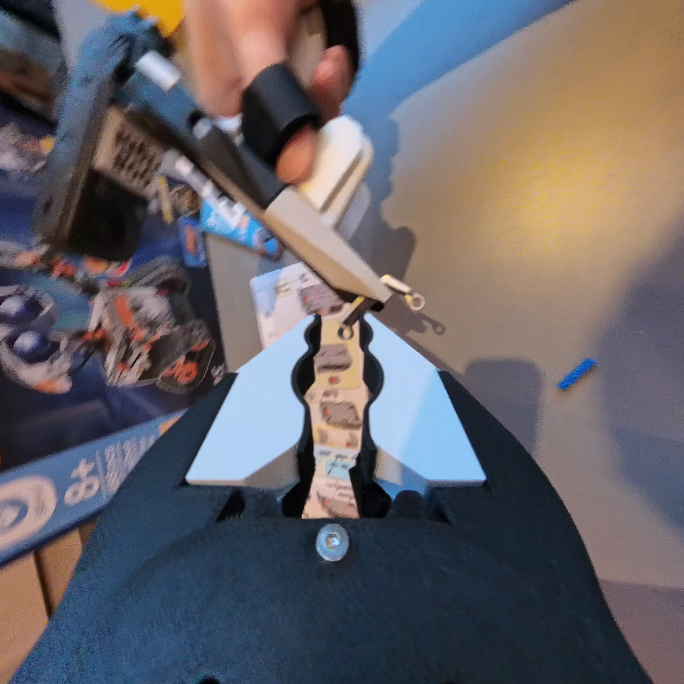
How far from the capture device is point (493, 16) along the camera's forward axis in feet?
0.573

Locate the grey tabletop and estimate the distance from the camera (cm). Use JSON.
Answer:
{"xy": [518, 185], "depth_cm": 18.1}

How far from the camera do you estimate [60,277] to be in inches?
8.98

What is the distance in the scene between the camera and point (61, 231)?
14.3cm

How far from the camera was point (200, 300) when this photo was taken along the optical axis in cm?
33.4

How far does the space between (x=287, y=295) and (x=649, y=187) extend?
0.260 metres

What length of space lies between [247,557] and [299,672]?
0.016 meters

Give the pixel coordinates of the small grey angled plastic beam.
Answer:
(356, 312)

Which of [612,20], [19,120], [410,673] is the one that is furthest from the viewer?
[19,120]

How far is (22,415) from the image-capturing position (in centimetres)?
20.7

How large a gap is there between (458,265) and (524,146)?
77 mm

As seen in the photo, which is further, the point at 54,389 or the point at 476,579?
the point at 54,389

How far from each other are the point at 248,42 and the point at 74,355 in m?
0.252

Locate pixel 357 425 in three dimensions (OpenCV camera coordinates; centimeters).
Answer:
(1.4, 7.5, 26.0)

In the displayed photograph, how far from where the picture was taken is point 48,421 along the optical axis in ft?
0.716

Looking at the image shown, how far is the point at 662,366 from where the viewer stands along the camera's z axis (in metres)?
0.158

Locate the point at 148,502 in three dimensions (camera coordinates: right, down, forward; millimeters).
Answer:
(-41, 33, 60)

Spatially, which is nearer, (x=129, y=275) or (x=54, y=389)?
(x=54, y=389)

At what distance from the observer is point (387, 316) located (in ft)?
0.785
